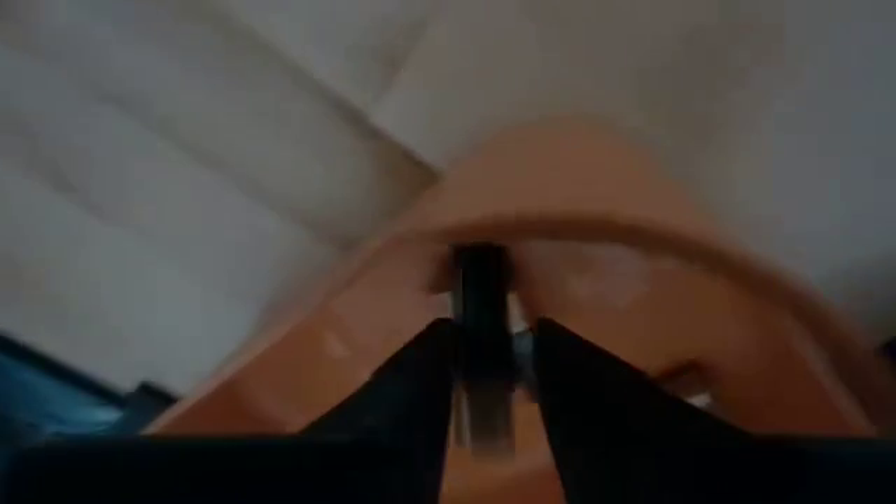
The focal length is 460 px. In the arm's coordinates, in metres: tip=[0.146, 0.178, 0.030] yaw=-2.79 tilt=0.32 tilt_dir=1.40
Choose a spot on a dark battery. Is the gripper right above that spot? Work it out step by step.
Dark battery: pixel (480, 329)
Spot straight below the gripper: (497, 330)
Offset right in the image ≈ -0.002 m
Offset up in the image ≈ 0.008 m
Image right, in the arm's axes = (cos(yaw), sin(yaw)) = (cos(-2.79), sin(-2.79)) = (-0.939, -0.344)
Image up, in the arm's axes = (-sin(yaw), cos(yaw)) = (0.344, -0.939)
Move = offset right × image right + offset up × image up = -0.002 × (-0.939, -0.344) + 0.008 × (0.344, -0.939) = (0.005, -0.007) m
Goal = tip + move = (0.146, 0.178) + (0.005, -0.007) = (0.151, 0.171) m
Distance to move = √(0.005² + (-0.007)²) = 0.009 m
Lined up (within 0.02 m)? 0.009 < 0.02, so yes
